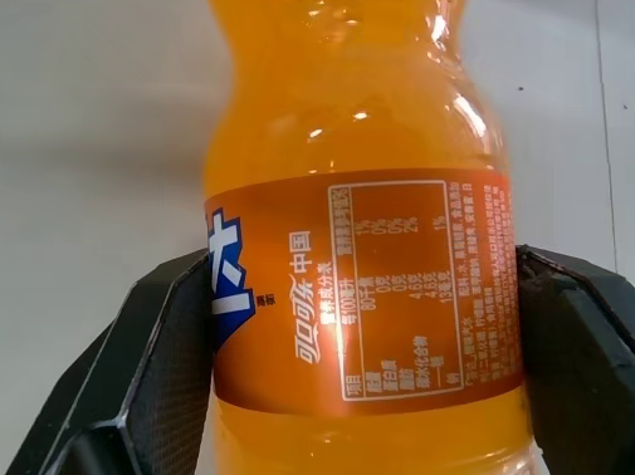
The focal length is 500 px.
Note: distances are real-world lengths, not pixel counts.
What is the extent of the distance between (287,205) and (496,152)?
0.039 m

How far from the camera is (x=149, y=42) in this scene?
0.109 metres

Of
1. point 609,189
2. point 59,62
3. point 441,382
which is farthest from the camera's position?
point 609,189

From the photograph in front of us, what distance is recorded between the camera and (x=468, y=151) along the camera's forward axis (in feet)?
0.264

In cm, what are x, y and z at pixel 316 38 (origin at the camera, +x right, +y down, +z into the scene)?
(0.0, -3.5, 8.5)

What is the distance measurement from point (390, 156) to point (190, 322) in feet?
0.136

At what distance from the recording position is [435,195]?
7.6 centimetres

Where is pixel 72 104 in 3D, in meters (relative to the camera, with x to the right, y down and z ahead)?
(-0.052, -0.028, 0.105)

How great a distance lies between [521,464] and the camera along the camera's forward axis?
0.266 feet

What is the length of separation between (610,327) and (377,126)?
1.71 inches

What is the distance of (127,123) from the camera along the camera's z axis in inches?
4.22

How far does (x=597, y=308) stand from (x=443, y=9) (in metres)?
0.060

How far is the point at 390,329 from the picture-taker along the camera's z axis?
0.238 feet

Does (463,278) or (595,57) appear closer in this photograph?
(463,278)

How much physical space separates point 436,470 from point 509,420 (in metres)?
0.015

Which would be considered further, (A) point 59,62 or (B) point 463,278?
(A) point 59,62

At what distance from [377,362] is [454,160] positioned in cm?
3.4

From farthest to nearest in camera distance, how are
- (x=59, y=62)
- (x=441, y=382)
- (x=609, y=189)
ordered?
(x=609, y=189), (x=59, y=62), (x=441, y=382)

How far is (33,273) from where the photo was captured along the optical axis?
0.320 ft

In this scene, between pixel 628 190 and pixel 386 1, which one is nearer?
pixel 386 1

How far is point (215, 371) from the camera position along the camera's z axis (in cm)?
8.7

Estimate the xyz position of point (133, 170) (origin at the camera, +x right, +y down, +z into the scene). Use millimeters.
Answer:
(-40, -15, 106)

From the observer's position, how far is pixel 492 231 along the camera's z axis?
3.15 inches
